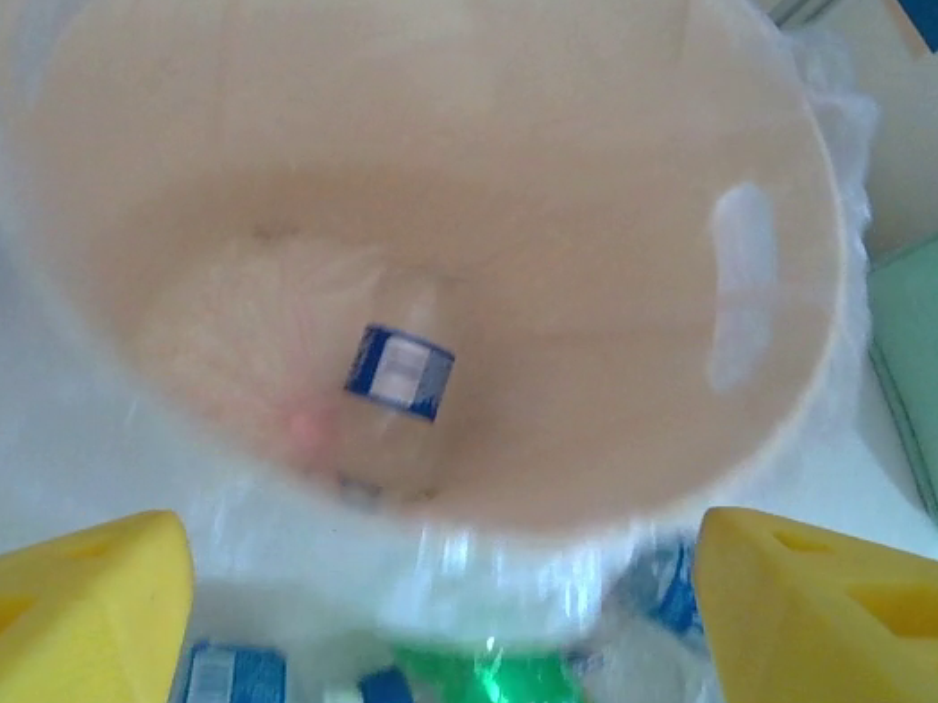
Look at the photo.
Operator: A rope from the camera is just long enough to reach the crinkled bag liner. Would it reach the blue-labelled bottle seen at x=400, y=372 too?
Robot: No
Operator: Suppose you skip the blue-labelled bottle seen at x=400, y=372 except when it is nearer the camera than the crinkled bag liner. Do you skip the blue-labelled bottle seen at x=400, y=372?
Robot: Yes
